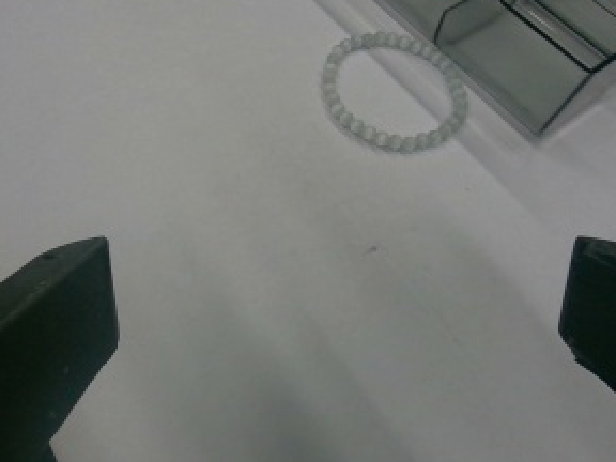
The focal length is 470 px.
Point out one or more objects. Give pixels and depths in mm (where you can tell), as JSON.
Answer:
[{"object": "bracelet", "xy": [394, 88]}, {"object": "box wall", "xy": [529, 101], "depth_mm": 184}]

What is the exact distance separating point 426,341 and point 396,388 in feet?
0.062

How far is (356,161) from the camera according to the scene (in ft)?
0.612

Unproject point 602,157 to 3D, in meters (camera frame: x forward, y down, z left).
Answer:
(0.195, -0.031, -0.123)

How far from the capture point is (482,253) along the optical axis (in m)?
0.173

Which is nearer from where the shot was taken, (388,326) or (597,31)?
(388,326)

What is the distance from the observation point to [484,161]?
0.625 ft

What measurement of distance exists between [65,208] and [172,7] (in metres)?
0.111

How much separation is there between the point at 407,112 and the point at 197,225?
0.100 m

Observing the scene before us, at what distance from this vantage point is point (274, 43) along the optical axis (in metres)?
0.210

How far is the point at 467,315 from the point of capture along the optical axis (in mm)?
163

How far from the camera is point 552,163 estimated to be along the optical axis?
192 millimetres

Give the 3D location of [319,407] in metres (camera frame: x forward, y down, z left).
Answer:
(0.147, 0.056, -0.004)

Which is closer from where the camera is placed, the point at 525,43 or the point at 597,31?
the point at 525,43

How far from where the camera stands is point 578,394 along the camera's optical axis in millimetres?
154

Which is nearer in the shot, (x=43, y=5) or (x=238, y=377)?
(x=238, y=377)

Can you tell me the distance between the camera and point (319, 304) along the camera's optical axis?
161 mm

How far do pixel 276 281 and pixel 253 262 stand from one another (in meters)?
0.011
